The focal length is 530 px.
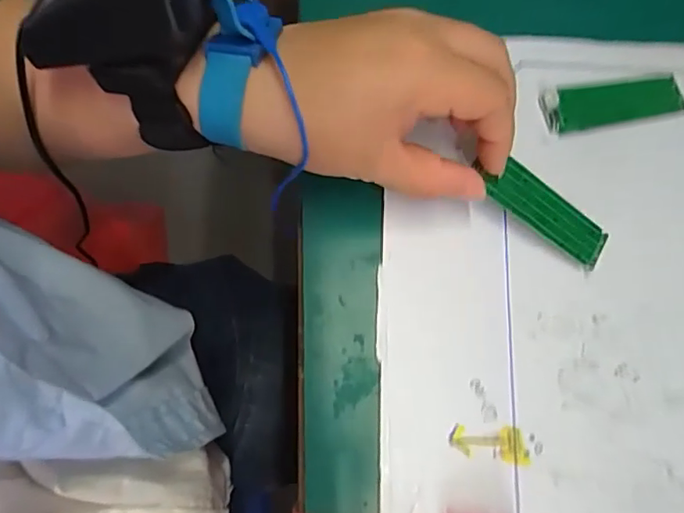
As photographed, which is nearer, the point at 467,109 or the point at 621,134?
the point at 467,109

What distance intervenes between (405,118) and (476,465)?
0.486ft

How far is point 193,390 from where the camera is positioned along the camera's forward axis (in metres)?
0.299

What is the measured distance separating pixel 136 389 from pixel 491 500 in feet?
0.557

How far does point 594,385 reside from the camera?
0.238 m

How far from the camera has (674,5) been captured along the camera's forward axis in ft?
1.168

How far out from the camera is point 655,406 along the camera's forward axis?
236 mm

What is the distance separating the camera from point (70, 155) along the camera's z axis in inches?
10.95

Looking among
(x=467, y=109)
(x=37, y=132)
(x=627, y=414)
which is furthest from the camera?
(x=37, y=132)

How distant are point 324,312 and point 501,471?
0.714 feet

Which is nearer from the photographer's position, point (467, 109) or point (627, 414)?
point (467, 109)

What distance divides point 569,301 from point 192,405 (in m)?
0.200

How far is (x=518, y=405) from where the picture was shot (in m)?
0.235

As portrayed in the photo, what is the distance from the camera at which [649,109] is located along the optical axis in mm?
282

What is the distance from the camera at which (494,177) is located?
0.248 metres

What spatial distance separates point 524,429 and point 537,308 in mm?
55

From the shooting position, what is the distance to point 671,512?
222 mm

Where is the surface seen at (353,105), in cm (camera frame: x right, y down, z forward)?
(0.4, -5.9, 20.5)

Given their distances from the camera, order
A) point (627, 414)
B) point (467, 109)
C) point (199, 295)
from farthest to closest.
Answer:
point (199, 295)
point (627, 414)
point (467, 109)

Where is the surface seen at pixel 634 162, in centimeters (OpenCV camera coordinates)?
(14.9, -4.8, 27.4)

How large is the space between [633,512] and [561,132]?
7.06 inches

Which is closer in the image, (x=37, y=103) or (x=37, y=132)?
(x=37, y=103)

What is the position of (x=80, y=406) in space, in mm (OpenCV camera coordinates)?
(-91, 52, 182)
